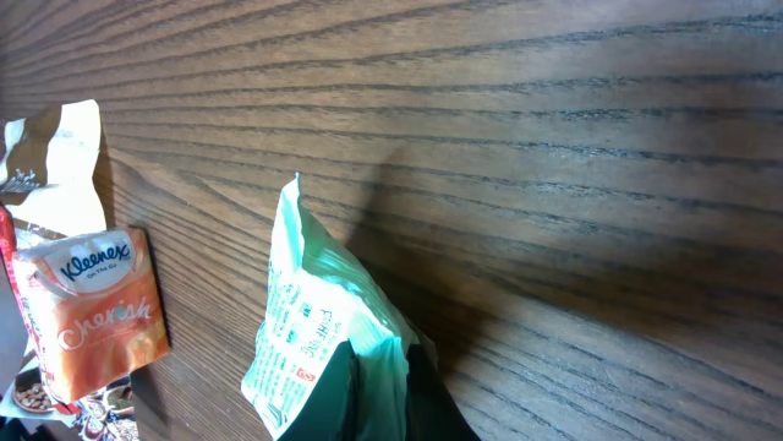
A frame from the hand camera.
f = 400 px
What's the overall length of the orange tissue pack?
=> Somewhere around 77 mm.
